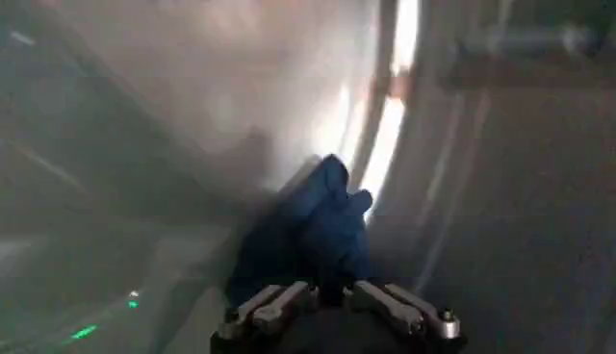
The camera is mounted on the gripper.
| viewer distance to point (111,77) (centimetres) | 14.5 |
